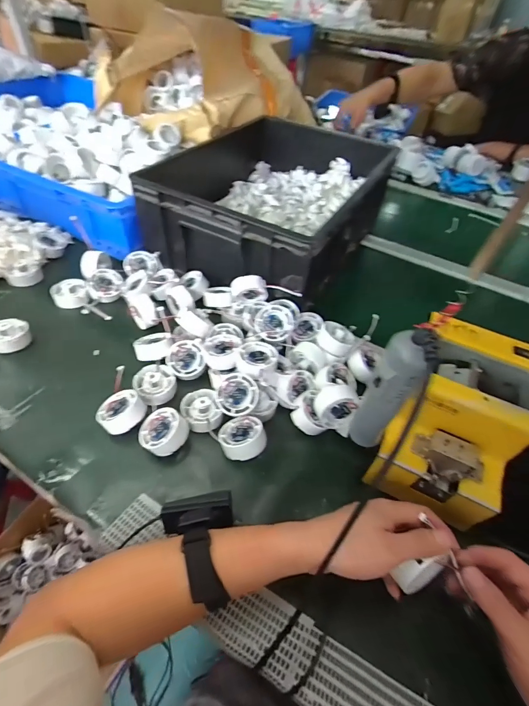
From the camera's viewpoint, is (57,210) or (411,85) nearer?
(57,210)

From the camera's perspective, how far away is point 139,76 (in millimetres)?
883

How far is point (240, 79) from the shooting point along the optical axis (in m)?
0.906

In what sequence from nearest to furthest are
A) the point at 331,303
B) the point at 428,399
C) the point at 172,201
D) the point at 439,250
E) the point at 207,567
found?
the point at 207,567 < the point at 428,399 < the point at 172,201 < the point at 331,303 < the point at 439,250

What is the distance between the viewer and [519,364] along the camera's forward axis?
39.1cm

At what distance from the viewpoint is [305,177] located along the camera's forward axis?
0.845m

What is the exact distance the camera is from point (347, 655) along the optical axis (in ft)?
1.079

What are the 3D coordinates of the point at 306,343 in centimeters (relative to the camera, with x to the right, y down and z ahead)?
(6.2, -1.4, 52.8)

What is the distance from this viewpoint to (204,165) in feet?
3.594

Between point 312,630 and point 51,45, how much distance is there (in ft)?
6.981

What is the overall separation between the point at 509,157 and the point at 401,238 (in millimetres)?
391

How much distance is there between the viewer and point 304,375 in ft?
1.620

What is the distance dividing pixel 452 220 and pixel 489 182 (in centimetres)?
16.8

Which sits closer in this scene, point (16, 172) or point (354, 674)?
point (354, 674)

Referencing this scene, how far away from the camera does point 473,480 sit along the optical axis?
366mm

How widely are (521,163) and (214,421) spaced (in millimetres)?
1290

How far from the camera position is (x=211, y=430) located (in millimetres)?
467

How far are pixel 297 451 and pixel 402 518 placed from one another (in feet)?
0.522

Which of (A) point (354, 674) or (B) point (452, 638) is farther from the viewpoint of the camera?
(B) point (452, 638)

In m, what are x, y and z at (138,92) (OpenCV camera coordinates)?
(-0.324, -0.665, 0.896)

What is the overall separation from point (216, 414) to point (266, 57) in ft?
3.153

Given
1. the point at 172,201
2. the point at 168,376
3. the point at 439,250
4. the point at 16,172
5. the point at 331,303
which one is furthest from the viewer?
the point at 439,250

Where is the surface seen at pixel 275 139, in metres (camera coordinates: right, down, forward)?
(0.031, -0.592, 0.978)
